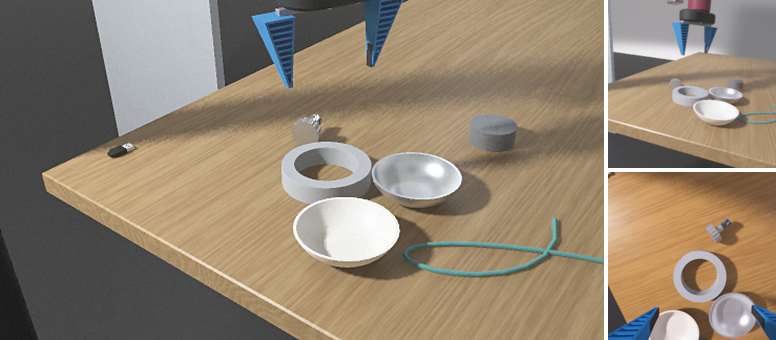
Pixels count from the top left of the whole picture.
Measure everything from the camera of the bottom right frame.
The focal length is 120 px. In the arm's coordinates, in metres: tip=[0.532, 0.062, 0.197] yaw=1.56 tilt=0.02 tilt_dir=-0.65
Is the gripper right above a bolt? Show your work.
Bolt: at (718, 229)
Going straight down, the gripper lands at: (701, 275)
Error right in the image ≈ 0.031 m
Error up in the image ≈ 0.097 m
Image right, in the arm's axes = (cos(yaw), sin(yaw)) = (cos(1.56), sin(1.56)) = (0.011, 1.000)
Image up, in the arm's axes = (-sin(yaw), cos(yaw)) = (-1.000, 0.011)
Move = error right × image right + error up × image up = 0.031 × (0.011, 1.000) + 0.097 × (-1.000, 0.011) = (-0.097, 0.032) m
New position = tip + move = (0.532, 0.062) + (-0.097, 0.032) = (0.435, 0.094) m
Length of the move = √((-0.097)² + 0.032²) = 0.102 m
Lined up (within 0.02 m)? 0.102 ≥ 0.02, so no
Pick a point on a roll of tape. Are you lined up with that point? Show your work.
Roll of tape: at (703, 293)
Going straight down, the gripper lands at: (701, 275)
Error right in the image ≈ 0.003 m
Error up in the image ≈ -0.034 m
Image right, in the arm's axes = (cos(yaw), sin(yaw)) = (cos(1.56), sin(1.56)) = (0.011, 1.000)
Image up, in the arm's axes = (-sin(yaw), cos(yaw)) = (-1.000, 0.011)
Move = error right × image right + error up × image up = 0.003 × (0.011, 1.000) + (-0.034) × (-1.000, 0.011) = (0.034, 0.003) m
New position = tip + move = (0.532, 0.062) + (0.034, 0.003) = (0.566, 0.065) m
Length of the move = √(0.034² + 0.003²) = 0.034 m
Lined up (within 0.02 m)? 0.034 ≥ 0.02, so no
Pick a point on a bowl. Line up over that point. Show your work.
Bowl: at (732, 315)
Going straight down, the gripper lands at: (701, 275)
Error right in the image ≈ 0.069 m
Error up in the image ≈ -0.092 m
Image right, in the arm's axes = (cos(yaw), sin(yaw)) = (cos(1.56), sin(1.56)) = (0.011, 1.000)
Image up, in the arm's axes = (-sin(yaw), cos(yaw)) = (-1.000, 0.011)
Move = error right × image right + error up × image up = 0.069 × (0.011, 1.000) + (-0.092) × (-1.000, 0.011) = (0.093, 0.068) m
New position = tip + move = (0.532, 0.062) + (0.093, 0.068) = (0.625, 0.130) m
Length of the move = √(0.093² + 0.068²) = 0.115 m
Lined up to begin with (within 0.02 m)? 0.115 ≥ 0.02, so no
